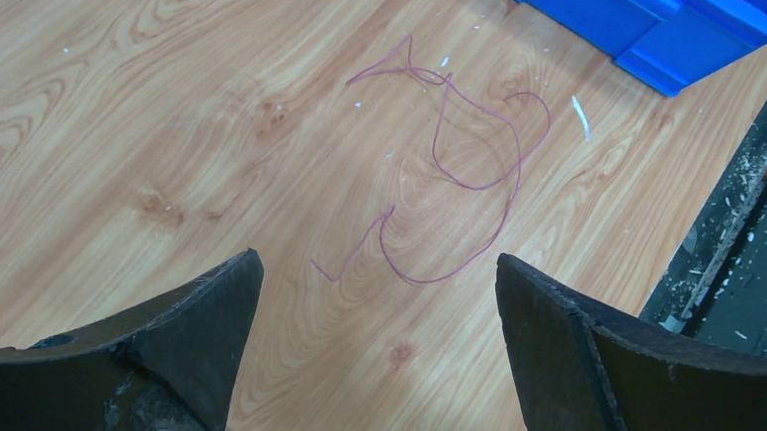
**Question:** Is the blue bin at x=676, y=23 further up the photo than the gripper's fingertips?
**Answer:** Yes.

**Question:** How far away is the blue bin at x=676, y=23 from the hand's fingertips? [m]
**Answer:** Approximately 0.258 m.

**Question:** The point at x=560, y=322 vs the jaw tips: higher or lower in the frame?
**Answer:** Lower.

